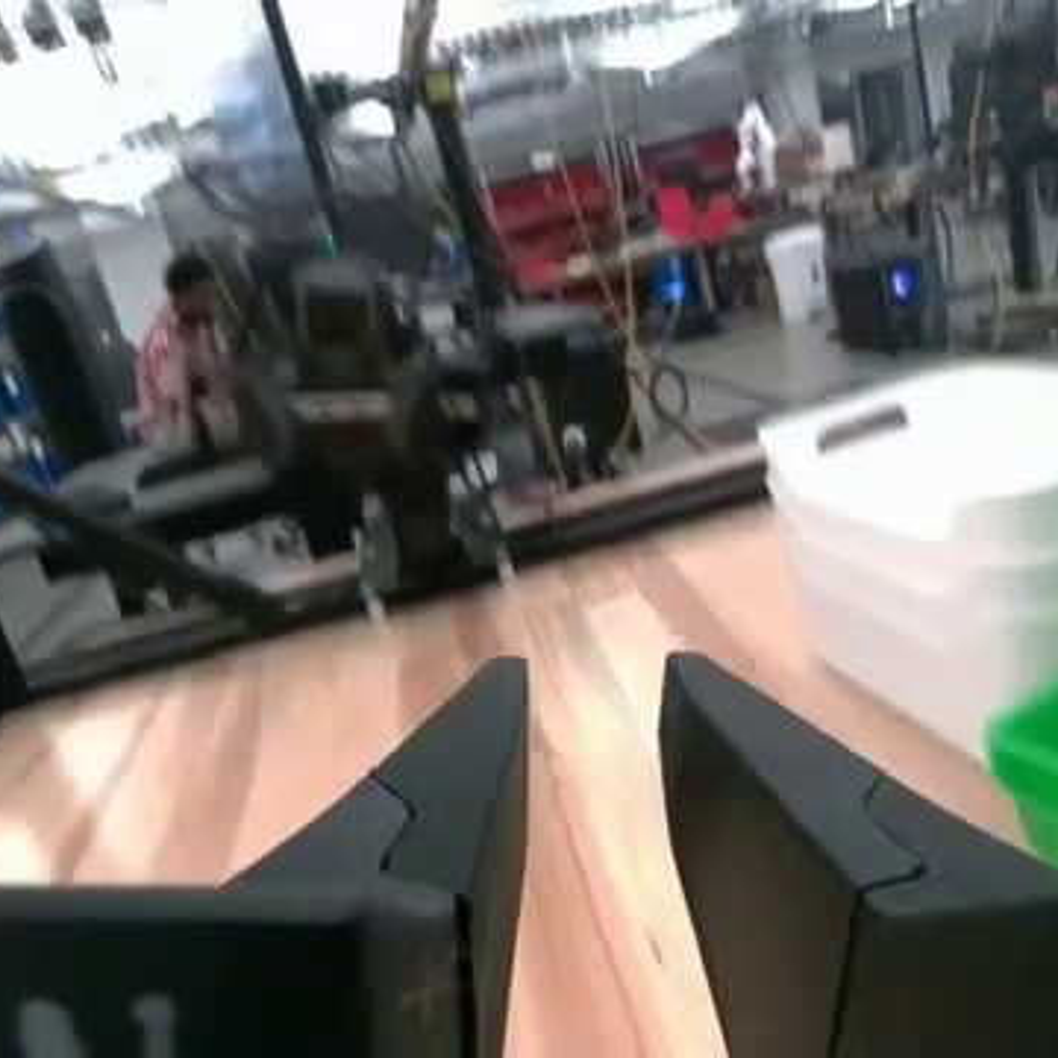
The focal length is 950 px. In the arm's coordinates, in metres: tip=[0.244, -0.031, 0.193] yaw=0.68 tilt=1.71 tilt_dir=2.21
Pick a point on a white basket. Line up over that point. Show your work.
White basket: at (1047, 486)
Where the gripper would land: below the image
Gap right in the image ≈ 0.182 m
Gap up in the image ≈ 0.243 m
Image right, in the arm's axes = (cos(yaw), sin(yaw)) = (cos(0.68), sin(0.68)) = (0.778, 0.629)
Image up, in the arm's axes = (-sin(yaw), cos(yaw)) = (-0.629, 0.778)
Move = gap right × image right + gap up × image up = 0.182 × (0.778, 0.629) + 0.243 × (-0.629, 0.778) = (-0.011, 0.304) m
New position = tip + move = (0.244, -0.031) + (-0.011, 0.304) = (0.233, 0.273) m
Length of the move = √((-0.011)² + 0.304²) = 0.304 m
Already lined up (within 0.02 m)? 0.304 ≥ 0.02, so no
